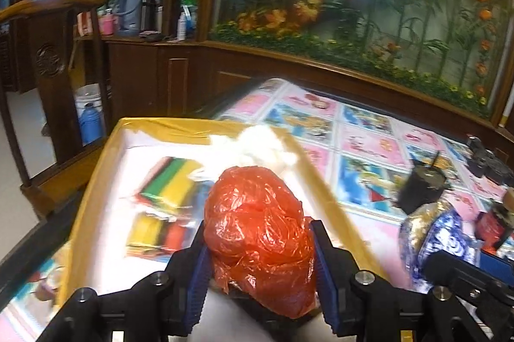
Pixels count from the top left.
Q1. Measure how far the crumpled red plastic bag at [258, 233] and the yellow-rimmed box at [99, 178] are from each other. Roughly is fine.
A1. 8 in

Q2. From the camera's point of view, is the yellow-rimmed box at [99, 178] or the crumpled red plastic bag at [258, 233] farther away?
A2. the yellow-rimmed box

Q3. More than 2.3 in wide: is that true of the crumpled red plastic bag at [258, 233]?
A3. no

